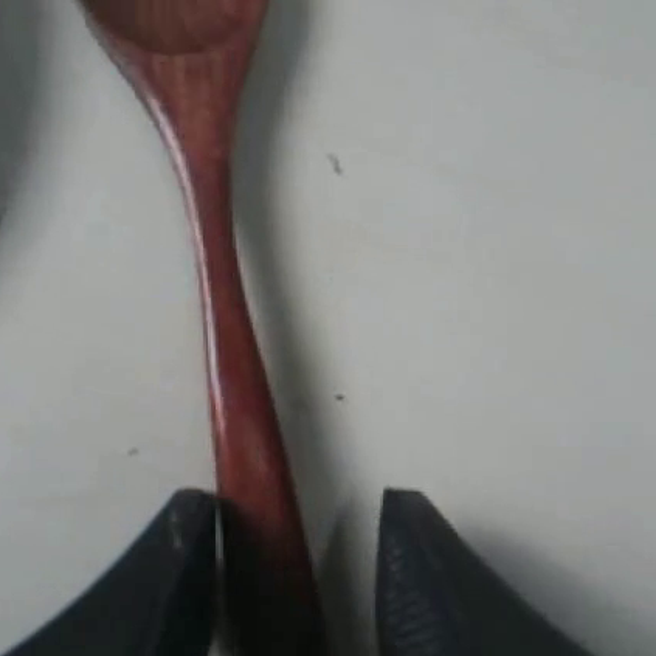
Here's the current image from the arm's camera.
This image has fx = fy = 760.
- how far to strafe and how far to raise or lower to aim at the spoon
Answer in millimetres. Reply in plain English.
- Roughly 22 millimeters to the left and 72 millimeters up.
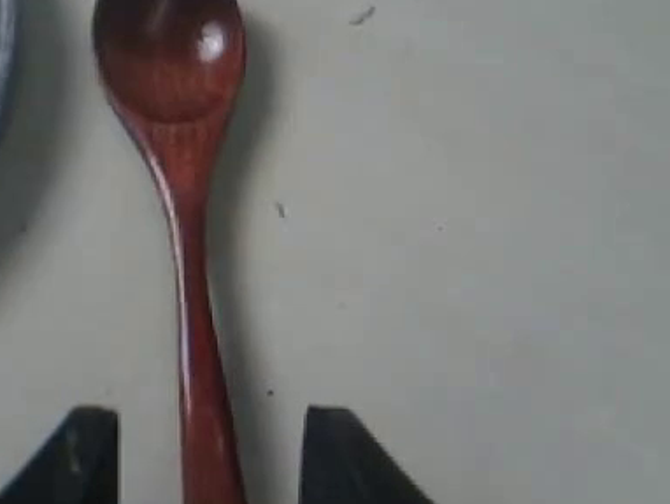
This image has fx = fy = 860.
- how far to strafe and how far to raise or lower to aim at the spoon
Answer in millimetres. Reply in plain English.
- Roughly 11 millimeters to the left and 43 millimeters up.
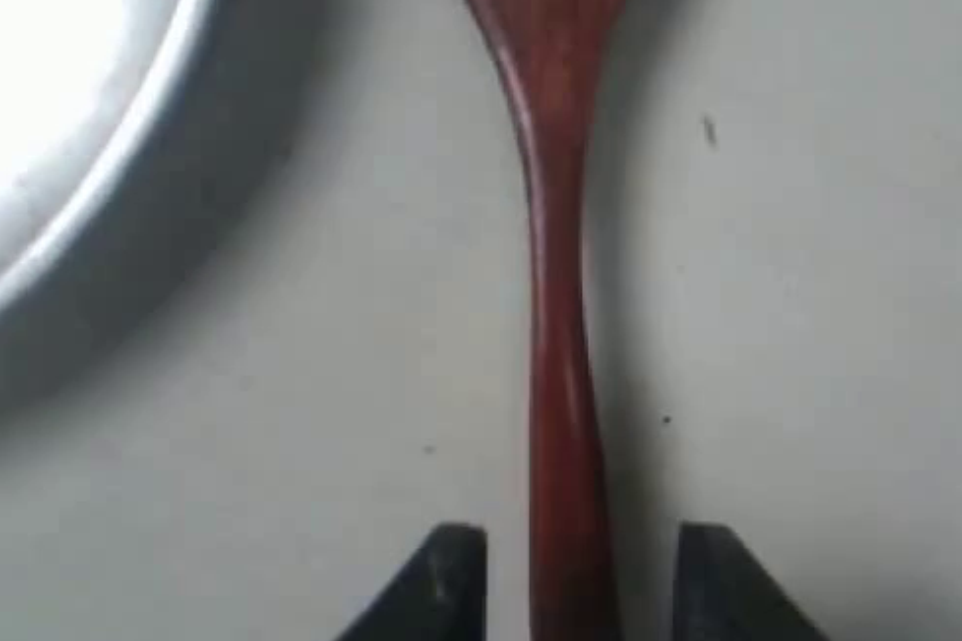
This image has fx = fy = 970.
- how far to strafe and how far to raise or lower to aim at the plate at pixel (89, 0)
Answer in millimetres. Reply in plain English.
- Roughly 69 millimeters to the left and 68 millimeters up.
